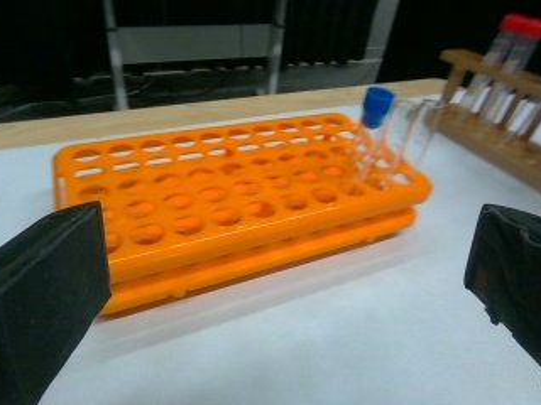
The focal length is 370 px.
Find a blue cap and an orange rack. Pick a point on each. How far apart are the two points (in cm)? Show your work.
Blue cap: pixel (379, 97), depth ≈ 20.3 cm
Orange rack: pixel (237, 198), depth ≈ 22.8 cm
Gap across the image ≈ 9.7 cm
Depth gap = 22.8 − 20.3 = 2.5 cm
Total distance = √(gap across the image² + depth gap²) = √(9.7² + 2.5²) = 10.0 cm
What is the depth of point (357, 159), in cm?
23.1
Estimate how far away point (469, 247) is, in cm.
28.3
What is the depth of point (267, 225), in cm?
21.2
